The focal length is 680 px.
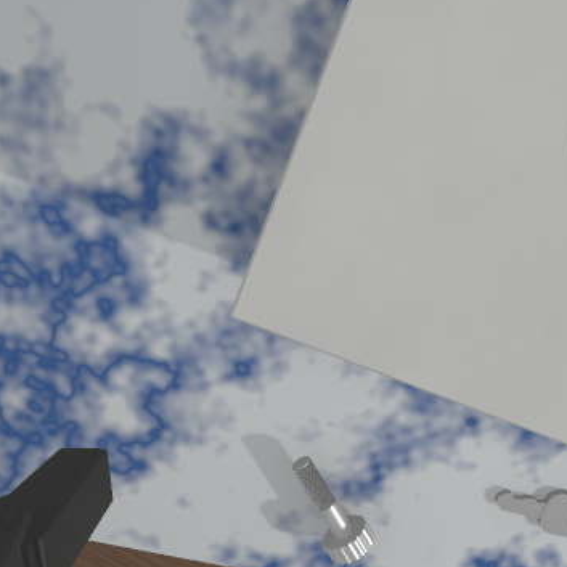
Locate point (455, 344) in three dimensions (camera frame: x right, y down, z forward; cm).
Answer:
(4.7, 1.7, 18.4)

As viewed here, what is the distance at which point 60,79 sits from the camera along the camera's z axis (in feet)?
0.758

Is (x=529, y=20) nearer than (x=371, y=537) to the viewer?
Yes

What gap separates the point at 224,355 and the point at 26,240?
3.07 inches

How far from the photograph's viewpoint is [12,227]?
24.5 cm

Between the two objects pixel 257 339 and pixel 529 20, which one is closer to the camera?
pixel 529 20

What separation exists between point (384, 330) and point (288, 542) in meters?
0.130

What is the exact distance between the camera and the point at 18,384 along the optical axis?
0.260 metres

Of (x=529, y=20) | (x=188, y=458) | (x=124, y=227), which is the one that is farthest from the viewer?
(x=188, y=458)

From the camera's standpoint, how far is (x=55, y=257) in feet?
0.809

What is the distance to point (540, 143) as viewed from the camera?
0.556 feet

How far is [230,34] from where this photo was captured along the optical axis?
224mm

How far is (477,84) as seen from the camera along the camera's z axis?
167mm

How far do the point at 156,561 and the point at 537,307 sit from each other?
19.0 centimetres

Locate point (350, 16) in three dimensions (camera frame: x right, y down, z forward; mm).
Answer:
(16, -62, 165)

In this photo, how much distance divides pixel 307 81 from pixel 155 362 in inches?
4.43

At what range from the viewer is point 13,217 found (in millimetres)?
244
